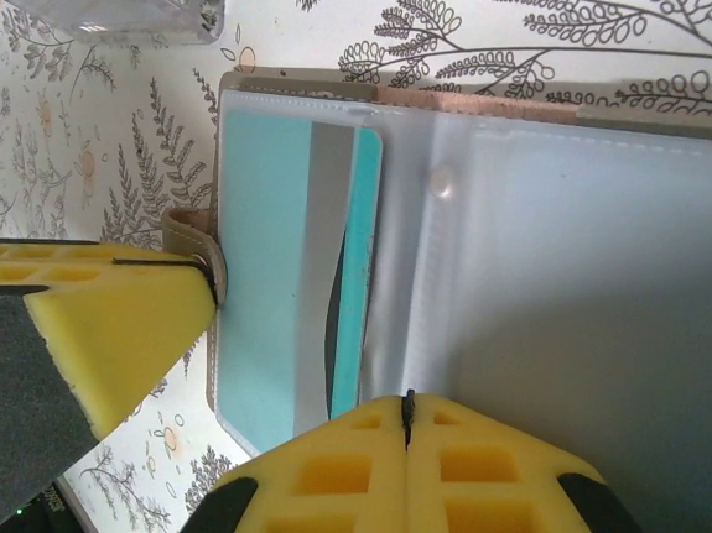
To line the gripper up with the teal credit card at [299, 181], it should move 23 mm left and 38 mm up.
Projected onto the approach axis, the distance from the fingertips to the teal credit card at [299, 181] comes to 30 mm.
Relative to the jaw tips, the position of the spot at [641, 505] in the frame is lower.
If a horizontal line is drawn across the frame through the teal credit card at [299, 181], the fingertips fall below it.
